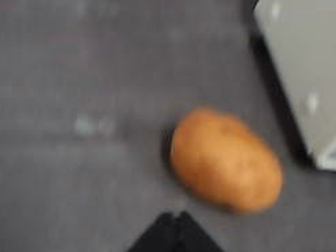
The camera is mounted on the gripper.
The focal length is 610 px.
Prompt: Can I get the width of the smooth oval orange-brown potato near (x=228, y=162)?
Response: 9.1 cm

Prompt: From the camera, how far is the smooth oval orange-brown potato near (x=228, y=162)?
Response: 45.3 cm

